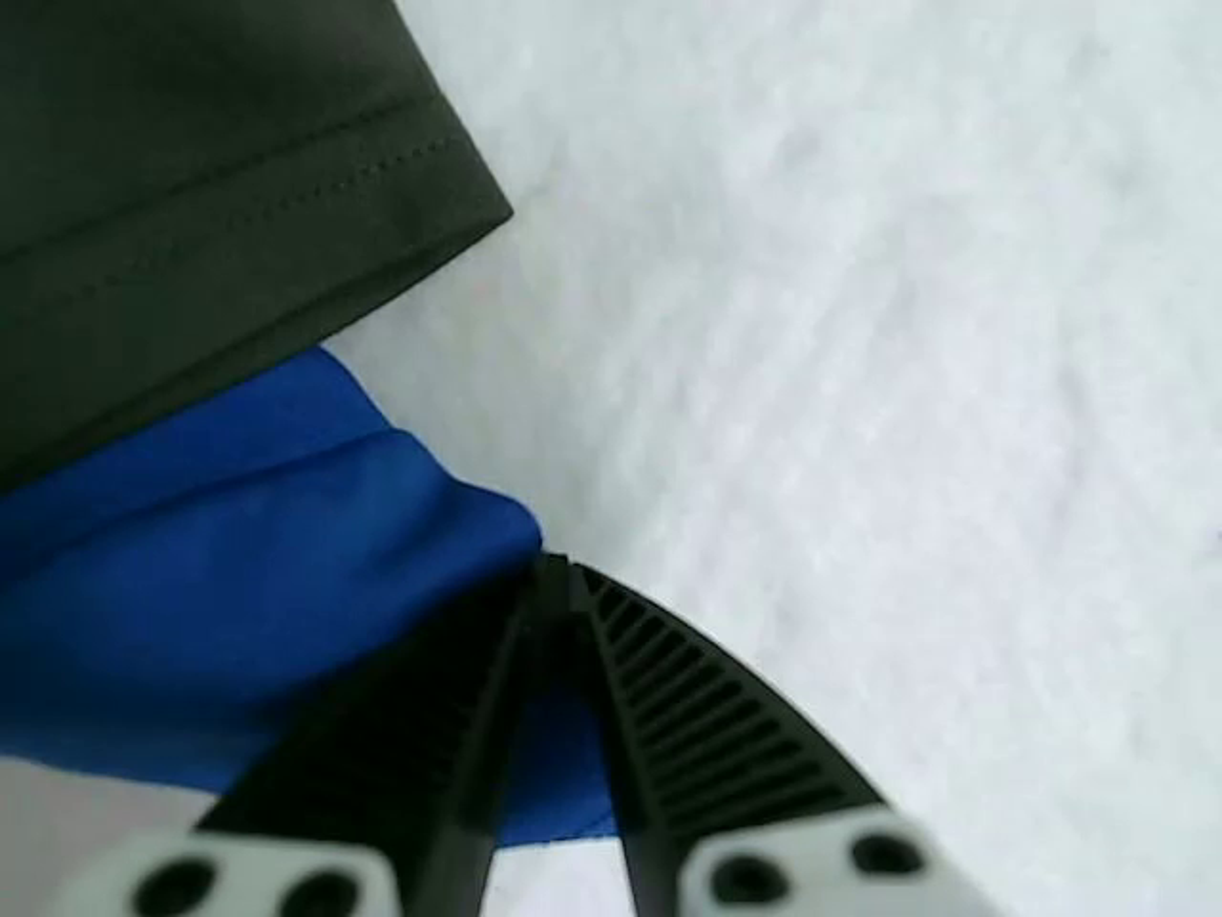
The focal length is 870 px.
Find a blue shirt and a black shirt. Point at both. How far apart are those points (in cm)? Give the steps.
Blue shirt: pixel (212, 595), depth: about 10.0 cm
Black shirt: pixel (193, 172), depth: about 9.7 cm
Offset in the image plane: about 4.7 cm
Depth offset = 10.0 - 9.7 = 0.3 cm
Distance = sqrt(offset in the image plane^2 + depth offset^2) = sqrt(4.7^2 + 0.3^2) = 4.7 cm
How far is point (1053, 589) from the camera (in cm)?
12.9
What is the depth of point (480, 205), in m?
0.117
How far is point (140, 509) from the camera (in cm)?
9.9
